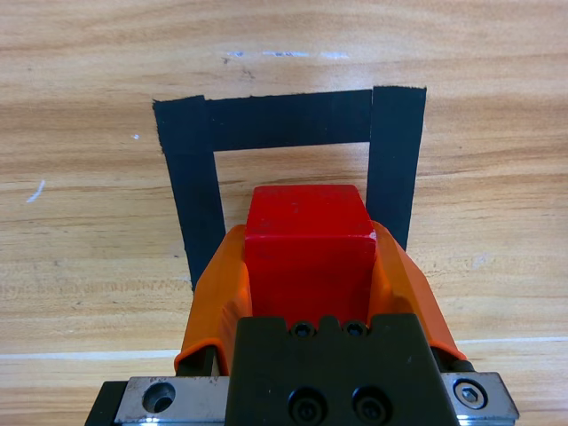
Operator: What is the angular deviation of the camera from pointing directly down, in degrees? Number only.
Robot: 26
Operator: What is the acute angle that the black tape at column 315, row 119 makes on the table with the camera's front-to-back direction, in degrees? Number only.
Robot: 86
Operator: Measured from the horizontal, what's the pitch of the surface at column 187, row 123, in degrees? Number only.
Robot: 0
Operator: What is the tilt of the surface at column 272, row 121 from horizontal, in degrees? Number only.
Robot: 0
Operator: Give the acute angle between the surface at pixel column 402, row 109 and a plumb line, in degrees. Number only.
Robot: 90
